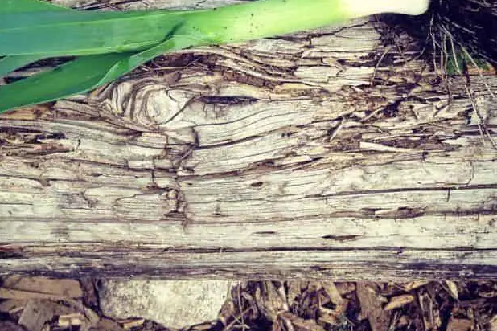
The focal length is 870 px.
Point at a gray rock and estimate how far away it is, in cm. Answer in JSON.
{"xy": [165, 300], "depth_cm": 71.9}
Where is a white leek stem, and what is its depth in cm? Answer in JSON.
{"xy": [314, 6], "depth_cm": 58.9}
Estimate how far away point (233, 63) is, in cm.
60.8
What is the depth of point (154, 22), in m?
0.568
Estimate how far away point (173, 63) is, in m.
0.608
